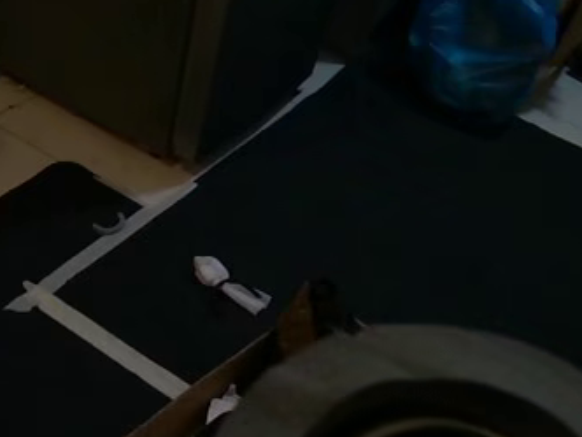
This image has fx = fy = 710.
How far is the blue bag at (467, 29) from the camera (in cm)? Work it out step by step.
Real size ~ 27.9 cm
Endpoints: (418, 13), (549, 57)
Apparent size = sqrt((549 - 418)**2 + (57 - 13)**2) = 138 px
Distance = focal length * real size / apparent size = 710 * 27.9 / 138 = 143.5 cm
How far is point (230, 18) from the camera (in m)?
0.988
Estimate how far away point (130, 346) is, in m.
0.897
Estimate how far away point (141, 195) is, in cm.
110.6
